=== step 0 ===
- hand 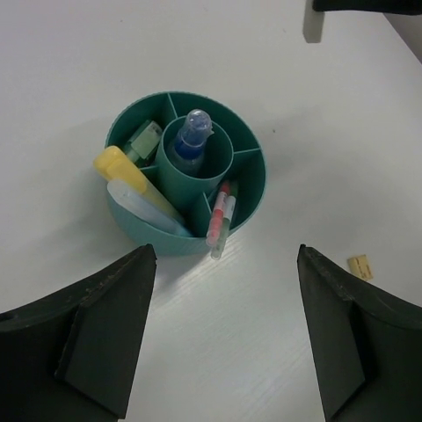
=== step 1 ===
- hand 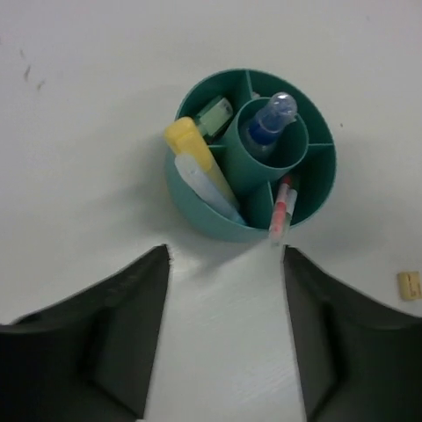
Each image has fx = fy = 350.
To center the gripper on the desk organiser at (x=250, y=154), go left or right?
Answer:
right
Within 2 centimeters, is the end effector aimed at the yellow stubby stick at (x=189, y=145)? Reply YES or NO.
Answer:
NO
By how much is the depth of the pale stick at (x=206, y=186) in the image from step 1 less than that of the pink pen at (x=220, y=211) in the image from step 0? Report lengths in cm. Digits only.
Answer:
4
